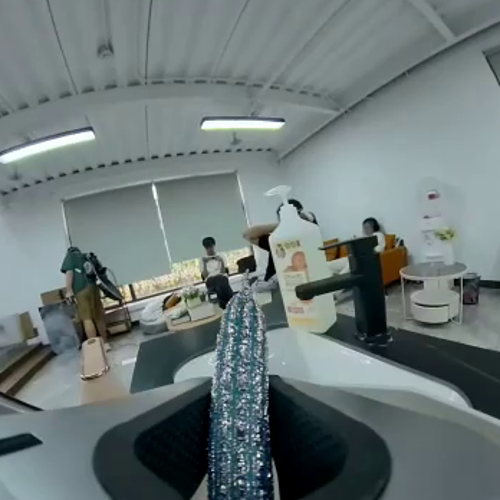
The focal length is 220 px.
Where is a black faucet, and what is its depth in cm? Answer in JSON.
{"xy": [365, 278], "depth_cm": 32.9}
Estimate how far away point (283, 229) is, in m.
0.422
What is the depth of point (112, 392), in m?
0.164
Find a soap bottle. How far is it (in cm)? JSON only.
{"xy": [295, 244], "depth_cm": 40.2}
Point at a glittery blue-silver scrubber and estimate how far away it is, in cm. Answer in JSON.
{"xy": [232, 418], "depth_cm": 7.2}
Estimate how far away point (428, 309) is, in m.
1.374
